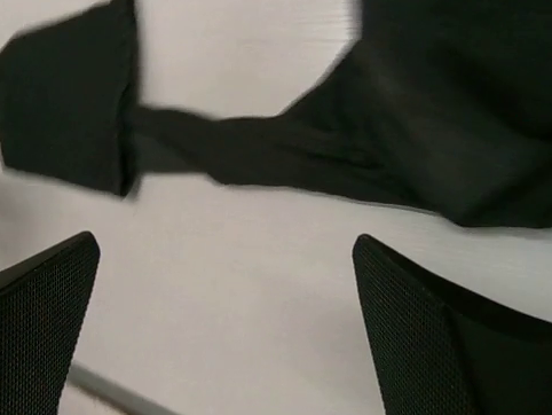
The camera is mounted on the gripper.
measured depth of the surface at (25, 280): 9.8 centimetres
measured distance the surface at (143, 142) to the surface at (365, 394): 30.9 centimetres
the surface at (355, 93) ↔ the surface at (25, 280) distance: 27.9 centimetres
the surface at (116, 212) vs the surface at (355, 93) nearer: the surface at (355, 93)
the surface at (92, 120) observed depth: 47.2 centimetres
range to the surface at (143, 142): 44.3 centimetres
